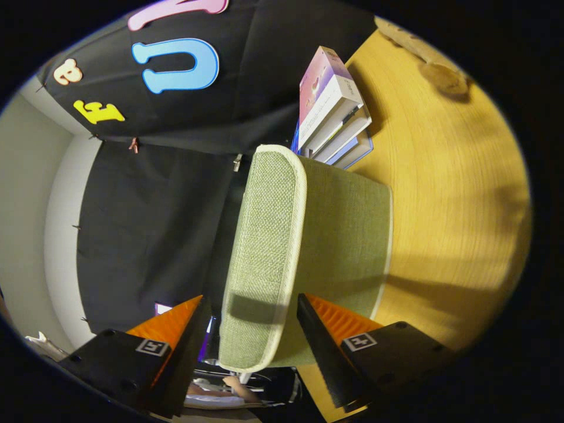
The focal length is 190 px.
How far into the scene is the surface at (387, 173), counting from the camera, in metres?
It's 0.223 metres away.

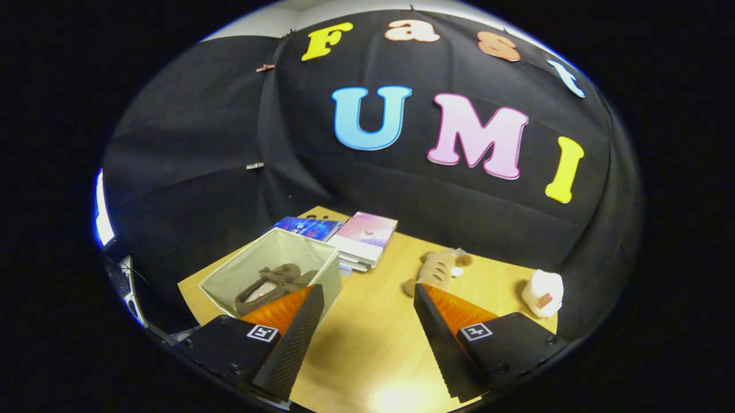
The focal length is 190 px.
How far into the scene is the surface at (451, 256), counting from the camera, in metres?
It's 0.540 metres away.

